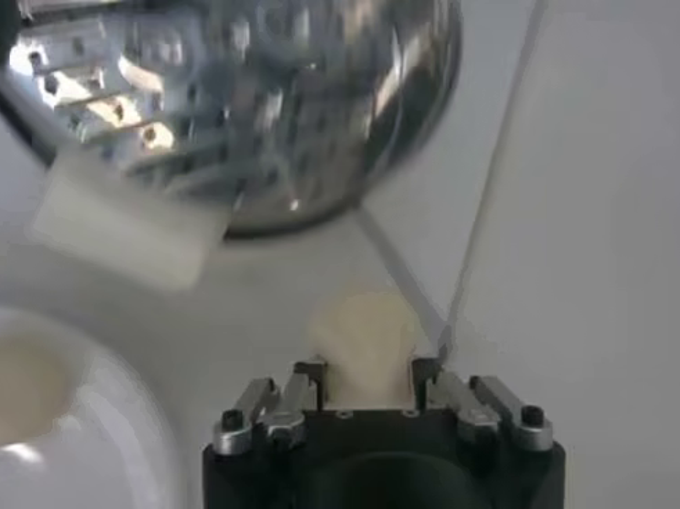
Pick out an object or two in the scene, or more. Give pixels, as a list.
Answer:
- steamer (218, 103)

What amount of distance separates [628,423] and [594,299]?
10.9cm

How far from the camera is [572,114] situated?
46.5cm

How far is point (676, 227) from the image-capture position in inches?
16.89

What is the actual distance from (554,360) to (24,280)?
17.64 inches

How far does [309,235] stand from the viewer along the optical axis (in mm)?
446

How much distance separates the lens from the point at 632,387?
0.388 meters

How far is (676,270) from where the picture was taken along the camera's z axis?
41.8cm

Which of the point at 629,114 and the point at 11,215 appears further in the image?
the point at 629,114

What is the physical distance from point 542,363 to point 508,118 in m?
0.294

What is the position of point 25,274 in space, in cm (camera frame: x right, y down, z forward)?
(-24.6, 1.6, 35.6)

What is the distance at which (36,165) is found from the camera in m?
0.376

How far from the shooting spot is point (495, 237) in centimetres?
48.0

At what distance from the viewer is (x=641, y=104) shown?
0.449 metres

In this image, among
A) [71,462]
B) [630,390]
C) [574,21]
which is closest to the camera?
[71,462]

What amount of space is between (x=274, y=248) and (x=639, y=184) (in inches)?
14.06

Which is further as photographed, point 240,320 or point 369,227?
point 369,227

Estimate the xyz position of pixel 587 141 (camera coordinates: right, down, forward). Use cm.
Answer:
(25.0, -11.4, 45.6)
